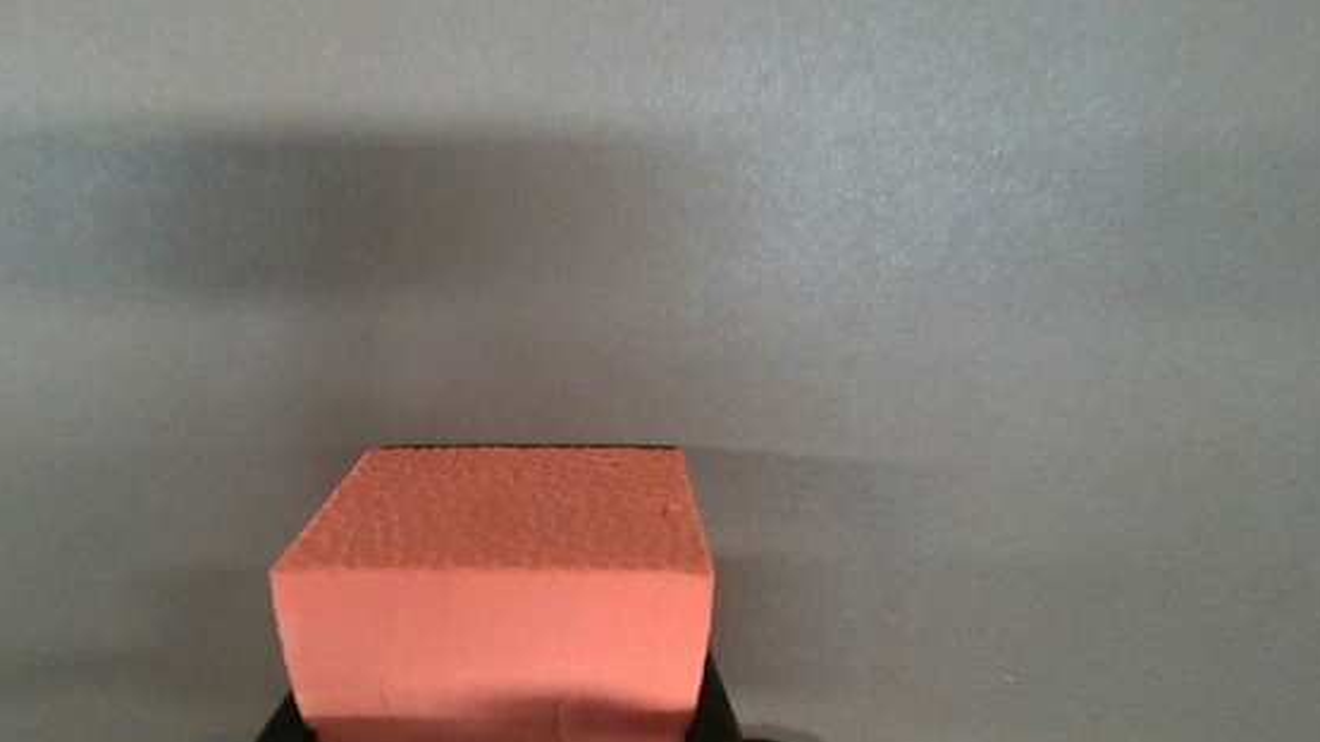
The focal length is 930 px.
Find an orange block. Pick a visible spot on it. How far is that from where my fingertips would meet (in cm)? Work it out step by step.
Where the fingertips would meet: pixel (515, 681), depth ≈ 16.4 cm
Orange block: pixel (492, 609), depth ≈ 12.5 cm
Ahead = object depth - fingertip depth = 12.5 - 16.4 = -3.9 cm
Right of the fingertips ≈ 0.0 cm
Down from the fingertips ≈ -2.4 cm
Total distance = √(ahead² + right² + down²) = √((-3.9)² + 0.0² + (-2.4)²) = 4.6 cm
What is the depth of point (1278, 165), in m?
0.17
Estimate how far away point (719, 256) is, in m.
0.17
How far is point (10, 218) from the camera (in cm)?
17.2
